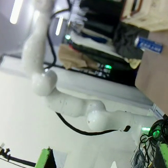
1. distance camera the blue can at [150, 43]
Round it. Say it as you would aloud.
three feet
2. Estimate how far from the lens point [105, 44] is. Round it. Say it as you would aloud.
five feet
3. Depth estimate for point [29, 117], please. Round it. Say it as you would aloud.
five feet
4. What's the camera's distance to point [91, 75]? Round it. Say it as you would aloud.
six feet
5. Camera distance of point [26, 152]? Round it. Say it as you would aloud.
six feet
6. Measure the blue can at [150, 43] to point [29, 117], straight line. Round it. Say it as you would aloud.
four feet
